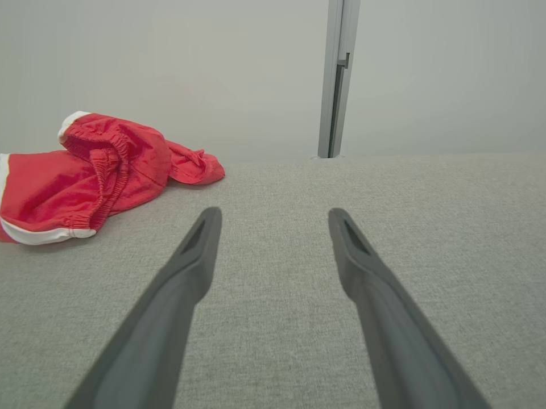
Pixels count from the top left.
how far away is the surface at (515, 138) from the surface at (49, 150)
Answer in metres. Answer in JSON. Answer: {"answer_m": 1.278}
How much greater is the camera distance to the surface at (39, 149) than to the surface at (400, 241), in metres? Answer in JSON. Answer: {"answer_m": 0.447}
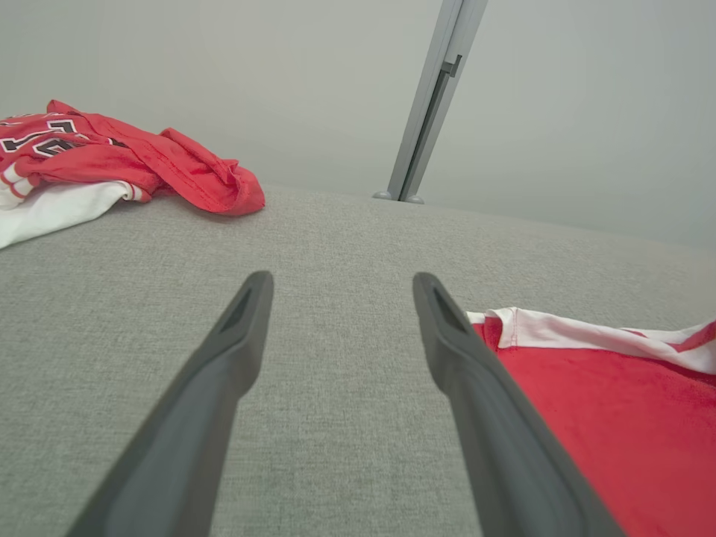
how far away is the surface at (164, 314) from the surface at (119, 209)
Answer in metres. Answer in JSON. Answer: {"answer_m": 0.140}
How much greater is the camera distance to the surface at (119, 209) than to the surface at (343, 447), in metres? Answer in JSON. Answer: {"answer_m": 0.121}
